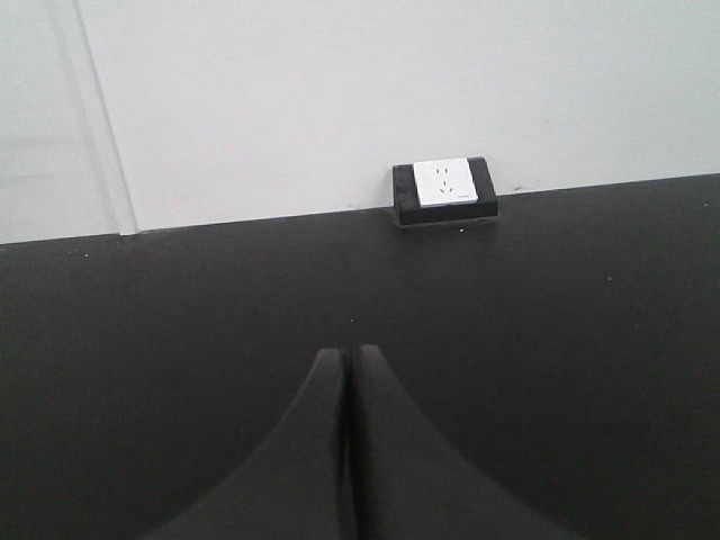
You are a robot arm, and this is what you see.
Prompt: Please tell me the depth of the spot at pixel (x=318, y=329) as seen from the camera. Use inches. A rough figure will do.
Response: The spot at pixel (x=318, y=329) sits about 23 inches away.

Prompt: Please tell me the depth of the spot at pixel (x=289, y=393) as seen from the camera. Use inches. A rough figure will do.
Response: The spot at pixel (x=289, y=393) sits about 19 inches away.

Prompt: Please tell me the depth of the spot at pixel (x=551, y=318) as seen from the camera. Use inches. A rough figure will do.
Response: The spot at pixel (x=551, y=318) sits about 22 inches away.

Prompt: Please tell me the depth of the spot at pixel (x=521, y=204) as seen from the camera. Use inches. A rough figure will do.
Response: The spot at pixel (x=521, y=204) sits about 34 inches away.

